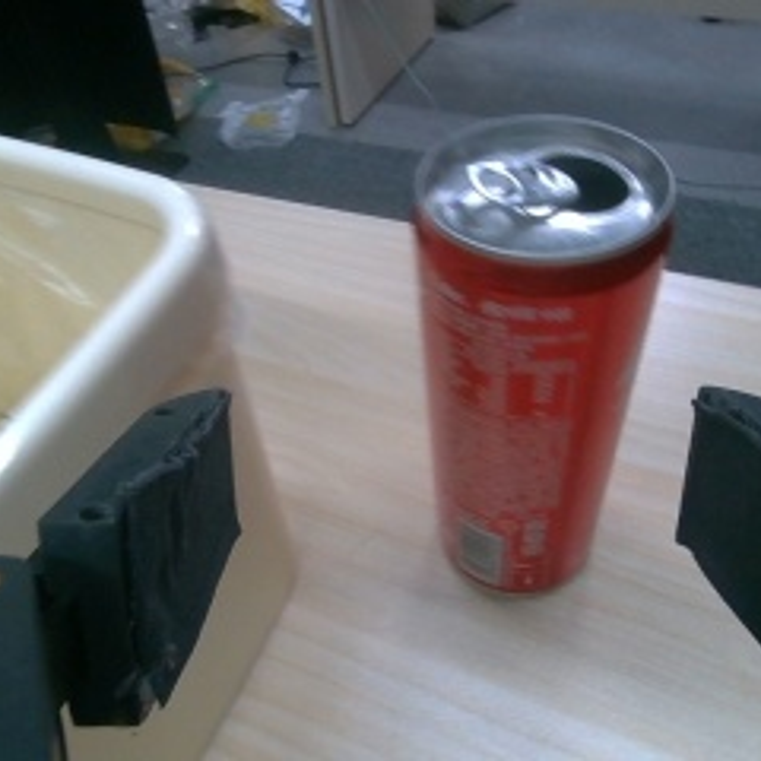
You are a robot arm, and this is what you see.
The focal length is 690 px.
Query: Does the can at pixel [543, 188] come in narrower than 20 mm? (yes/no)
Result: No
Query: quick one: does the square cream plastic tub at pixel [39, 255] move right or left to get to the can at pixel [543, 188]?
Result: Right
